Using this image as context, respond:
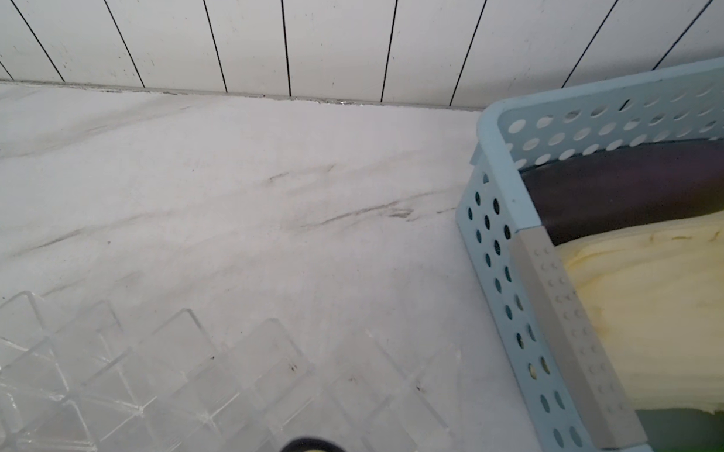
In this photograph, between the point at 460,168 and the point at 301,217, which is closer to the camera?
the point at 301,217

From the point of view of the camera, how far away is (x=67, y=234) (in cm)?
24.9

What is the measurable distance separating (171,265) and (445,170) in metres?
0.200

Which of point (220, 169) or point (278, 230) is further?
point (220, 169)

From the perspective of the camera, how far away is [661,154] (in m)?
0.252

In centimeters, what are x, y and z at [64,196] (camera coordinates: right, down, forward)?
(-21.9, -2.1, 26.3)

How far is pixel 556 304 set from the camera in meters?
0.159

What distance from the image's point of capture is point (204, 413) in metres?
0.200

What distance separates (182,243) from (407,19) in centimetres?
21.1

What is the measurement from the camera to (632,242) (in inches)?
7.55

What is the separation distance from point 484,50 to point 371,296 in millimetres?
185

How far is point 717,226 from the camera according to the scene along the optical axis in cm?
19.8

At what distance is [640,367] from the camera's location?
0.169 metres

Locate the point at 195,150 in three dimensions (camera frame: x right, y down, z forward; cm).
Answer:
(-12.8, -5.3, 29.1)

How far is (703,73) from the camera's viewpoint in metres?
0.226

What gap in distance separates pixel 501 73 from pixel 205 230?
9.51 inches

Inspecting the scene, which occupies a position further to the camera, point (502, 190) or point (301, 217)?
point (301, 217)

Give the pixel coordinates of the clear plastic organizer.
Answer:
(153, 369)
